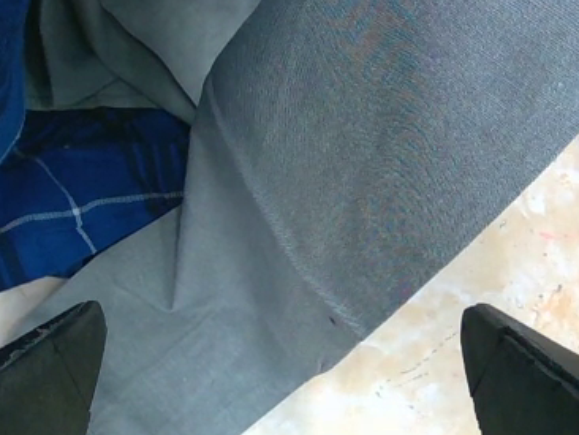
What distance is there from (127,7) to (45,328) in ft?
0.822

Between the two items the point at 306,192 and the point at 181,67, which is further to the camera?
the point at 181,67

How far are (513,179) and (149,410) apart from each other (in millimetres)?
236

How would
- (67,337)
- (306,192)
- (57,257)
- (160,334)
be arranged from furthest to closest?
(160,334) → (57,257) → (306,192) → (67,337)

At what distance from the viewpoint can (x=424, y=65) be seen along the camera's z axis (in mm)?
140

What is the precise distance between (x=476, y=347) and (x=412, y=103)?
5.8cm

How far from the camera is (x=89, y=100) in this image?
1.102ft

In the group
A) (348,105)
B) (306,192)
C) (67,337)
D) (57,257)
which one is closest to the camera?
(67,337)

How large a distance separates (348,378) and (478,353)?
22.1 cm

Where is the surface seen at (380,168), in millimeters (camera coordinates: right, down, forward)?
(24, -13, 161)

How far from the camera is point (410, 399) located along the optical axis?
1.151ft

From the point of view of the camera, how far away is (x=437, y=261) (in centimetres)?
16.5

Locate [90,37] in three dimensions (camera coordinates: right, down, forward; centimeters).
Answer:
(-10.4, -9.4, 32.3)

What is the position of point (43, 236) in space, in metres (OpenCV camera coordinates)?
(-0.109, 0.008, 0.272)

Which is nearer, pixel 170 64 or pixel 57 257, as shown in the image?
pixel 57 257

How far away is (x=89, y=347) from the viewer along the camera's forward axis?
139mm

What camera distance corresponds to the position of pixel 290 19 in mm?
160

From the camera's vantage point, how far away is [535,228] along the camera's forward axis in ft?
1.325

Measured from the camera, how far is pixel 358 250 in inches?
7.09

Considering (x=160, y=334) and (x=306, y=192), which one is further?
(x=160, y=334)

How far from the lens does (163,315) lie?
32.6cm

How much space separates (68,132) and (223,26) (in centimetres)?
11.1

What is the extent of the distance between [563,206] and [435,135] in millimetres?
306
